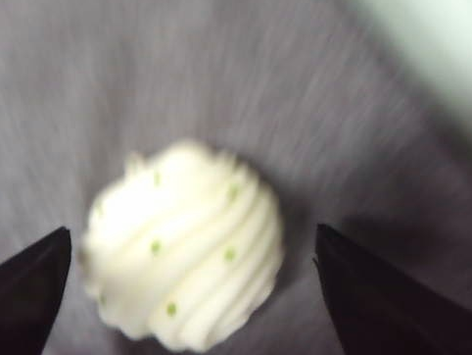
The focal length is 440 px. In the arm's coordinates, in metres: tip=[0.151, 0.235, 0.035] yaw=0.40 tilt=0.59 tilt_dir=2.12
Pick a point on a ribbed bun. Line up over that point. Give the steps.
Ribbed bun: pixel (183, 244)
Going straight down, the gripper lands at: (196, 241)
Offset right in the picture ≈ -0.002 m
Offset up in the picture ≈ 0.000 m
Picture right, in the arm's axes = (cos(yaw), sin(yaw)) = (cos(0.40), sin(0.40)) = (0.921, 0.389)
Picture up, in the arm's axes = (-sin(yaw), cos(yaw)) = (-0.389, 0.921)
Move = offset right * picture right + offset up * picture up = -0.002 * (0.921, 0.389) + 0.000 * (-0.389, 0.921) = (-0.002, -0.001) m
Goal = tip + move = (0.151, 0.235) + (-0.002, -0.001) = (0.149, 0.234) m
Length of the move = sqrt((-0.002)^2 + (-0.001)^2) = 0.002 m
Lined up to begin with (within 0.02 m)? 0.002 < 0.02, so yes
